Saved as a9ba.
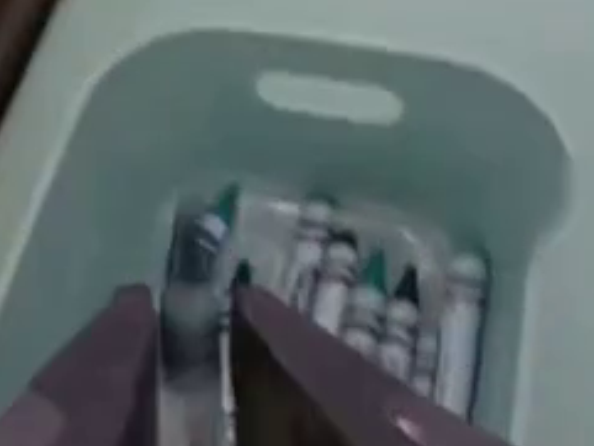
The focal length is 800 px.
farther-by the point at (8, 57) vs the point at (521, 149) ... 5.0 centimeters
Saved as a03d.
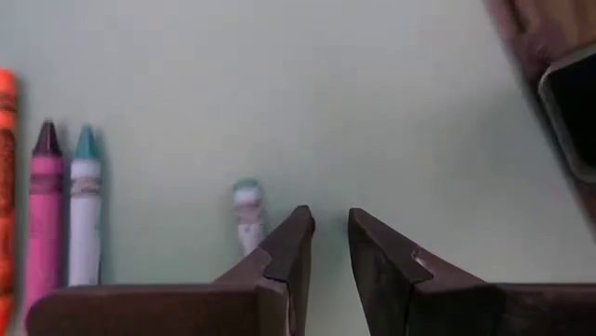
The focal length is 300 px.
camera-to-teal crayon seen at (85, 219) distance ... 10.4 centimeters
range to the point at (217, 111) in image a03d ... 11.7 centimeters
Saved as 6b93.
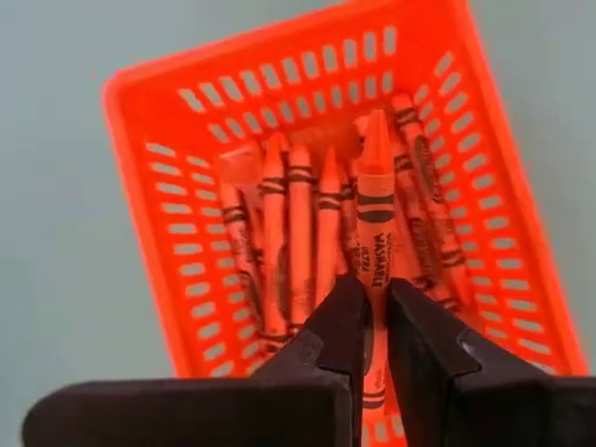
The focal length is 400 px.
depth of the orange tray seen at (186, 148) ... 15.4 centimeters
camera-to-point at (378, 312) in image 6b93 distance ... 9.8 centimeters
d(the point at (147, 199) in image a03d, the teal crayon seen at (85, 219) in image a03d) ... 2.1 centimeters
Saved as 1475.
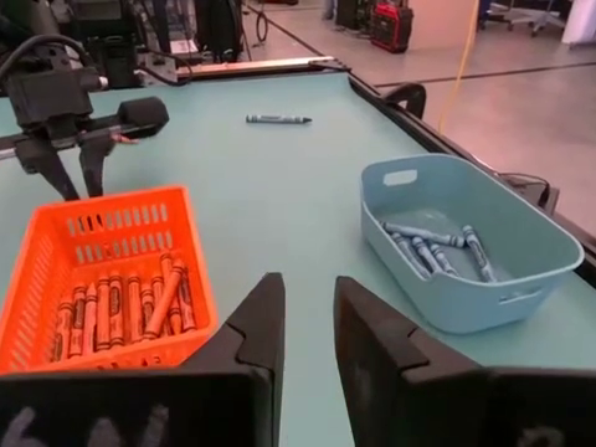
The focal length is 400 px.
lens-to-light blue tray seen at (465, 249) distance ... 34.6 centimeters
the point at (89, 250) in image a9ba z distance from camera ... 18.5 centimeters
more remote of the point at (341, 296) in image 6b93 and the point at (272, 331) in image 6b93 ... The point at (272, 331) in image 6b93
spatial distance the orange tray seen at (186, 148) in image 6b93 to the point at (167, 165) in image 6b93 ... 1.6 centimeters
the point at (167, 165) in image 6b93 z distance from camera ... 14.0 centimeters
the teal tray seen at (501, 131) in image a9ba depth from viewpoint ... 18.1 centimeters
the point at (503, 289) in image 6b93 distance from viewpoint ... 13.6 centimeters
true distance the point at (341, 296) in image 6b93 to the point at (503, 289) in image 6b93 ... 7.7 centimeters
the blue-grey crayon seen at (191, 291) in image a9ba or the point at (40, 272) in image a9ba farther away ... The blue-grey crayon seen at (191, 291) in image a9ba
